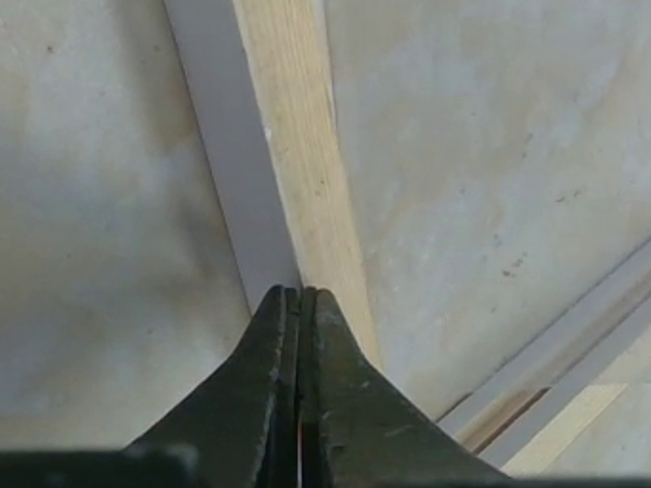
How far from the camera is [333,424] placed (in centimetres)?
8.7

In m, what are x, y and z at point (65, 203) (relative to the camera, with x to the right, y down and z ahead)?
(-0.043, -0.007, 0.136)

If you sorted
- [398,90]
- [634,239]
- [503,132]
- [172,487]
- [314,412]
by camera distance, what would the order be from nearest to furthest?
[172,487]
[314,412]
[398,90]
[503,132]
[634,239]

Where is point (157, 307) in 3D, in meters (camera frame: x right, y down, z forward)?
(-0.031, 0.012, 0.154)

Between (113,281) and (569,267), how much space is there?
150 mm

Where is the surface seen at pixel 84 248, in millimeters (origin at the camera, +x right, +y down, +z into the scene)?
(-41, 1, 140)

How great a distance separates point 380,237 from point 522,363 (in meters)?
0.074

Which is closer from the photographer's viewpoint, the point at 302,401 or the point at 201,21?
the point at 302,401

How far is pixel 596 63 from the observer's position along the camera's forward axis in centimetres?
23.1

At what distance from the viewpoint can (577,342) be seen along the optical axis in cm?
25.0

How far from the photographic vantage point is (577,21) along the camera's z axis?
0.219m

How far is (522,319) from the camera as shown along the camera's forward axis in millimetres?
237

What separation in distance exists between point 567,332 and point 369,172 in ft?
0.331

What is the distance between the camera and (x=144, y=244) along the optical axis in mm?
148

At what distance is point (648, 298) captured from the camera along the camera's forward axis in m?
0.274

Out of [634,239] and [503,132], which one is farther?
[634,239]

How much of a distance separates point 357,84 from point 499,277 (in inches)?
3.10

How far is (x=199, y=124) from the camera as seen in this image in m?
0.149

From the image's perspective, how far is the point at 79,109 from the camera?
0.436 ft

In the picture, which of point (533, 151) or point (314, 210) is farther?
point (533, 151)

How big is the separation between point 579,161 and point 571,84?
2.4 cm

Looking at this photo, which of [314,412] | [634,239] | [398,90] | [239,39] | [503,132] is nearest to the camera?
[314,412]

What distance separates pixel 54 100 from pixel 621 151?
180 mm
